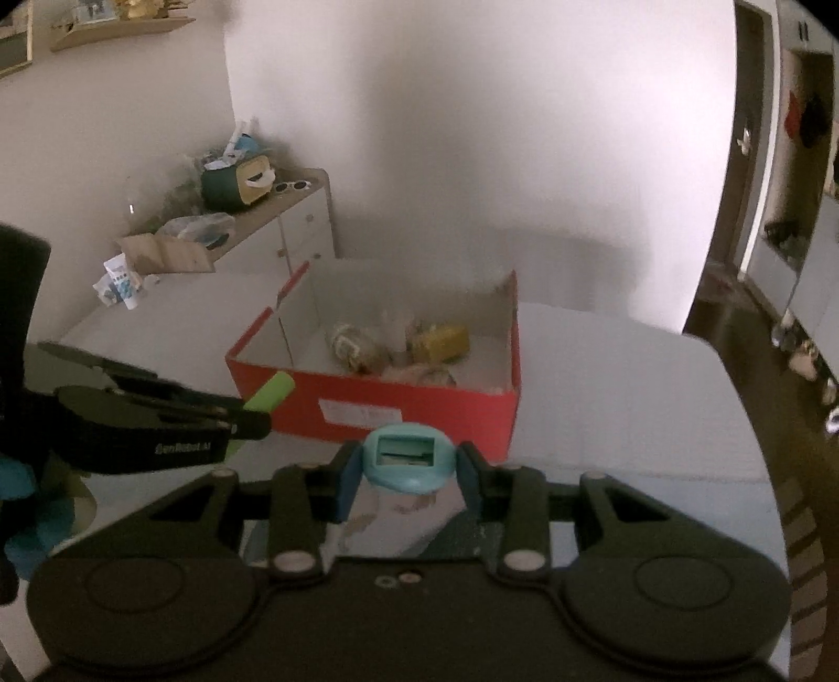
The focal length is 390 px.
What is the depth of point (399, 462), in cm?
15.1
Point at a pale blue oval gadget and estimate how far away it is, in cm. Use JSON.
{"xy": [406, 458], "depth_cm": 15.5}
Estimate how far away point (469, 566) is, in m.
0.061
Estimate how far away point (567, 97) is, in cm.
82.1
